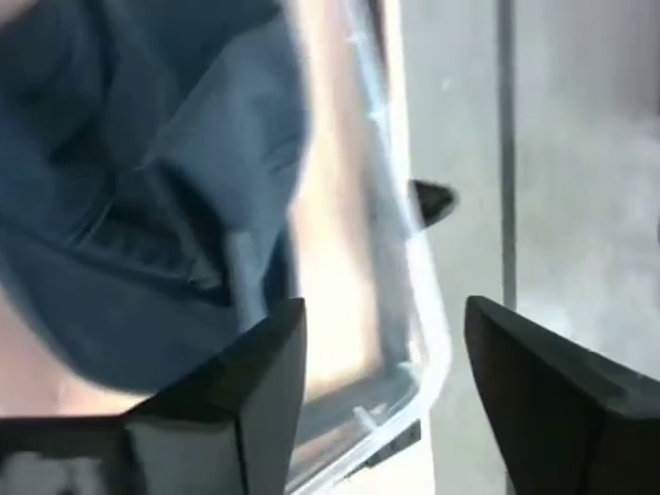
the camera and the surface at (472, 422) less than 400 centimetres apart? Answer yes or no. Yes
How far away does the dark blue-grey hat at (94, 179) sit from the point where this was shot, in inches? 9.4 inches
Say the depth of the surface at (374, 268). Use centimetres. 37.3 centimetres
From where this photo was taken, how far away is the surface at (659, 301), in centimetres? 238.8 centimetres
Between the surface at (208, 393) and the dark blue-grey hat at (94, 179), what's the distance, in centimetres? 21.1 centimetres
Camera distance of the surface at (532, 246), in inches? 69.5 inches
